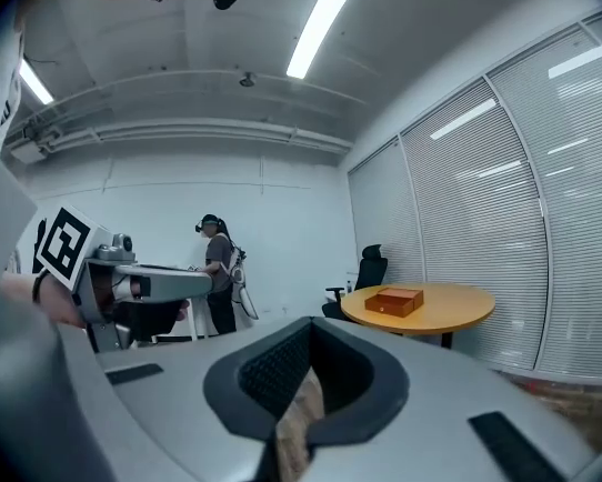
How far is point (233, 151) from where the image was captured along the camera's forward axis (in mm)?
2405

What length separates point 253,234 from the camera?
2373 mm

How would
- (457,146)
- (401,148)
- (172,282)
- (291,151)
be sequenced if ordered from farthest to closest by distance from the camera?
(291,151)
(401,148)
(457,146)
(172,282)

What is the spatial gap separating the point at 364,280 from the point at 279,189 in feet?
5.965

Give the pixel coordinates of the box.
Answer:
(394,303)

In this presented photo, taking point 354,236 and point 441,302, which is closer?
point 441,302

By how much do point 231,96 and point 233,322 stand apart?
324.4cm

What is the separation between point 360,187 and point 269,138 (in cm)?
152.2

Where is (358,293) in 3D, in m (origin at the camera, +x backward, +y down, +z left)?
(-1.276, 0.431, -0.458)

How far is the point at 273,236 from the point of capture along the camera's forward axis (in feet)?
8.036

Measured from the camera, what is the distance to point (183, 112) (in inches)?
79.38

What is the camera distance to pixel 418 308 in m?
0.759

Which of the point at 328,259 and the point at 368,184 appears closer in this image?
the point at 368,184

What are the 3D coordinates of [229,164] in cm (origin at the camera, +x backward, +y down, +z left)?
(-236.9, -115.9, 111.5)

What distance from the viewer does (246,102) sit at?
2.268 metres

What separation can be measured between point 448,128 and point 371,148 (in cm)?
110.6

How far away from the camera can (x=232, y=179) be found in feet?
7.753

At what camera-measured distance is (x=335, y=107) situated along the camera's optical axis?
7.680ft
